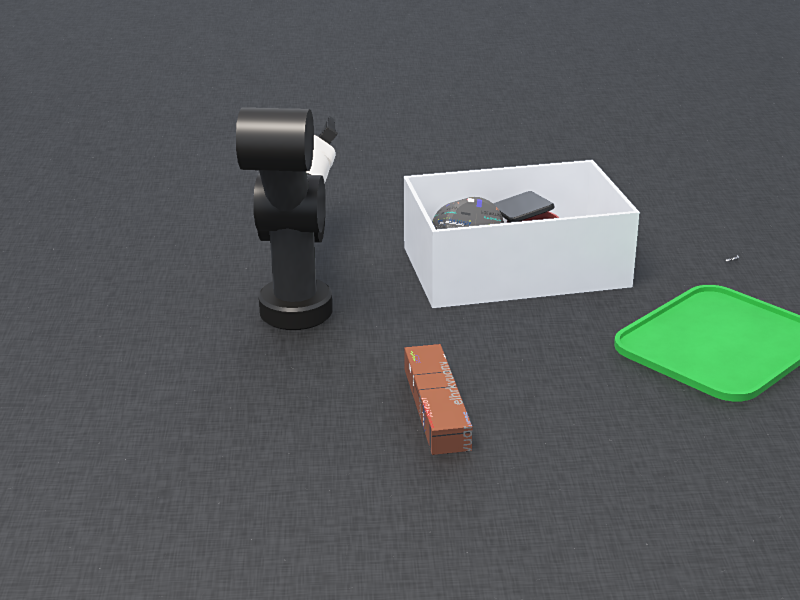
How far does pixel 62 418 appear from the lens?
1.517 metres

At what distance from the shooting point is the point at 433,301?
175.1 cm

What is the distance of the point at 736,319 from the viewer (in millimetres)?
1713

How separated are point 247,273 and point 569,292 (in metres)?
0.480

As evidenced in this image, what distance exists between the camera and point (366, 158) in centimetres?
225.2

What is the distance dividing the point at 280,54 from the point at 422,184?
1.051 meters

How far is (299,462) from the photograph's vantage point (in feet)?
4.702

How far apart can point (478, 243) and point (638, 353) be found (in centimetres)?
27.2

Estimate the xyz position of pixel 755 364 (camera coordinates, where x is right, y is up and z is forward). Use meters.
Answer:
(0.463, -0.084, 1.609)

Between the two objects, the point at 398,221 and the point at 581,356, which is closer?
the point at 581,356

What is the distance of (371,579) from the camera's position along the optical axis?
1256 mm

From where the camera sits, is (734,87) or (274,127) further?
(734,87)

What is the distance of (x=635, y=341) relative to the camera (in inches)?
65.47

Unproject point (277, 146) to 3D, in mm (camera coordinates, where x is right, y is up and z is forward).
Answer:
(-150, 187, 1507)

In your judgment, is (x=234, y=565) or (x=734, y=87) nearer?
(x=234, y=565)

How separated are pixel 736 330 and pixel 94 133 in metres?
1.305

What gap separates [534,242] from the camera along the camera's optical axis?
173.8 centimetres

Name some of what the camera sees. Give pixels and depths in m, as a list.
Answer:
- box (438, 400): 1.481 m
